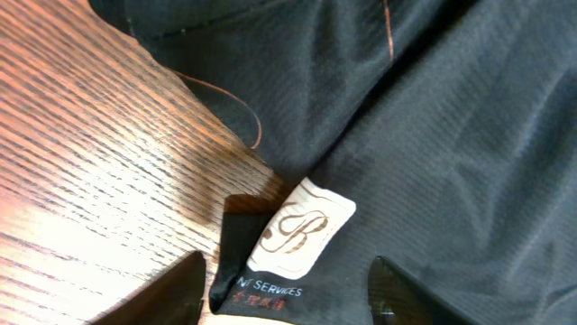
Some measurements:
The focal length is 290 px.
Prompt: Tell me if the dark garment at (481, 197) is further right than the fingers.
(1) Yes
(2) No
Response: 1

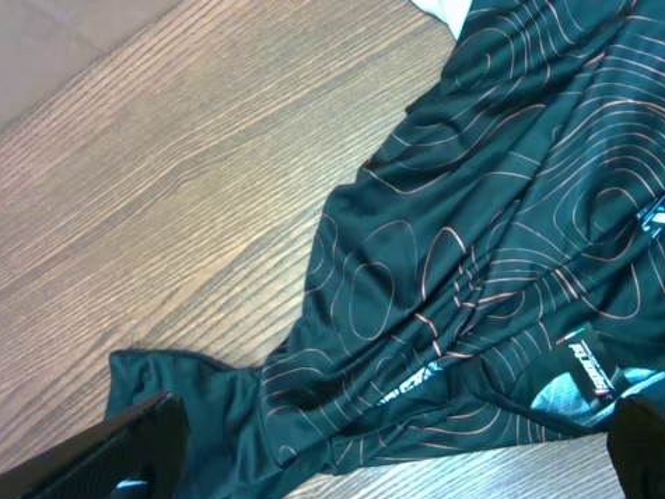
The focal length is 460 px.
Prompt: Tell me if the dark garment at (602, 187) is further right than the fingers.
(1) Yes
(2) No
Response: 1

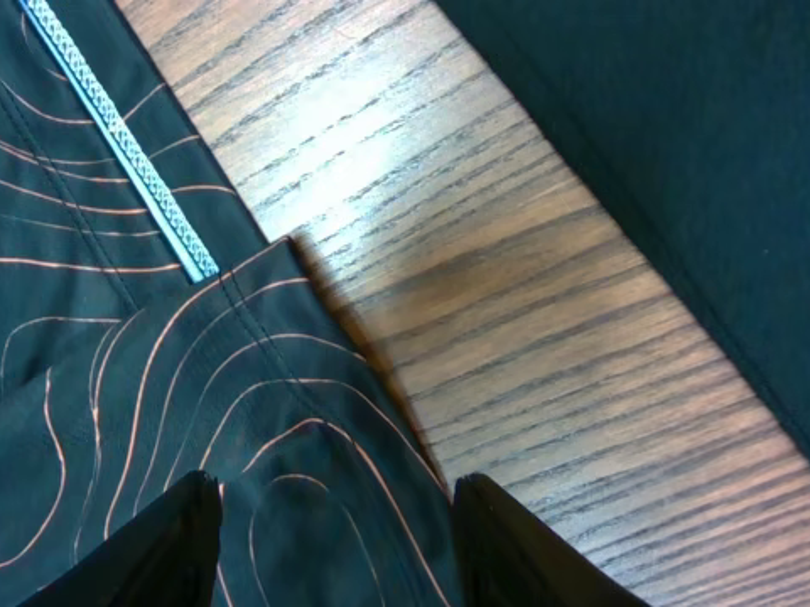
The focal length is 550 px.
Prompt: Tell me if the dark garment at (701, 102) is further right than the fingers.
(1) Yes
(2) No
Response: 1

